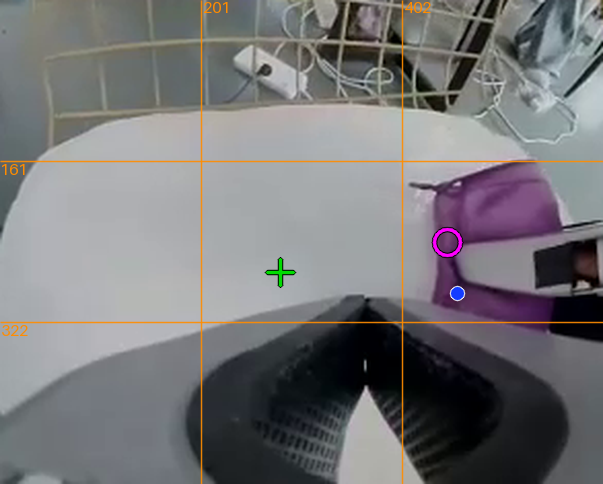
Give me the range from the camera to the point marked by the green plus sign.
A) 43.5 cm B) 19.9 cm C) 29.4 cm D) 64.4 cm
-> B)
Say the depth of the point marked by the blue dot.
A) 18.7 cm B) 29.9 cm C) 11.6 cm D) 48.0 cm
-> A)
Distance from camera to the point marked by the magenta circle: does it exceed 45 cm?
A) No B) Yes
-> A)
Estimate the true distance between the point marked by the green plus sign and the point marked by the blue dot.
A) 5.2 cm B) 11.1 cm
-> B)
